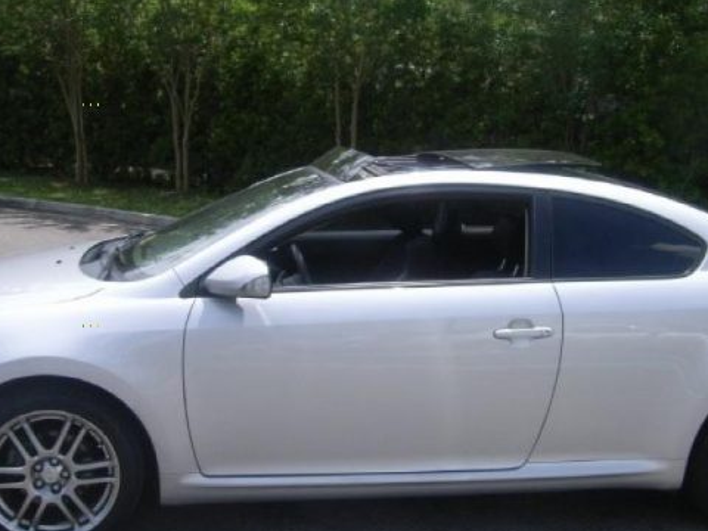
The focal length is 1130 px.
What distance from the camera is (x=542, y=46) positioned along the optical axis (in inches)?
562

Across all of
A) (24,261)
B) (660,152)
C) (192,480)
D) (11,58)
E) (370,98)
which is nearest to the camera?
(192,480)

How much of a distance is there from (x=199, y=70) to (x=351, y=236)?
13580 millimetres

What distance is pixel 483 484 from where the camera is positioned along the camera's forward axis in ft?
14.9

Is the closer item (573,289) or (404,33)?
(573,289)

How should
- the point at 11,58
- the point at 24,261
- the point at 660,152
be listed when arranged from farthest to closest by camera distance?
1. the point at 11,58
2. the point at 660,152
3. the point at 24,261

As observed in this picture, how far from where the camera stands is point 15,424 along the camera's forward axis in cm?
429

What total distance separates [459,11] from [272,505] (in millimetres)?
11559

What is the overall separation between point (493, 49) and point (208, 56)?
16.7ft

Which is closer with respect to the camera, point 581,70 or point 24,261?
point 24,261

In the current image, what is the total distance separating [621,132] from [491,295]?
1025 cm

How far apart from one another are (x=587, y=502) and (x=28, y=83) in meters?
19.2

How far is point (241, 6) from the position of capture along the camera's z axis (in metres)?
16.7

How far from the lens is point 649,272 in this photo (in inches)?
184

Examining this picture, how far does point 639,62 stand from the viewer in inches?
545

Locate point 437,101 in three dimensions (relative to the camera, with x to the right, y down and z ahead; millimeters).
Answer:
(1208, -2382, 16245)

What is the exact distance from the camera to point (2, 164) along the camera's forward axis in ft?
76.3

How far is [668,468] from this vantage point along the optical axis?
15.2 ft

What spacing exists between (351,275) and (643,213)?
4.30 feet

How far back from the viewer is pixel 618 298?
4.56 metres

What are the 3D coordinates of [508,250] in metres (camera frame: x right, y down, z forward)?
(0.65, -0.07, 4.76)

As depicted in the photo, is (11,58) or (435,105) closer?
(435,105)

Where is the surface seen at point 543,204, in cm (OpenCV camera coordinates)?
(80, -26, 473)
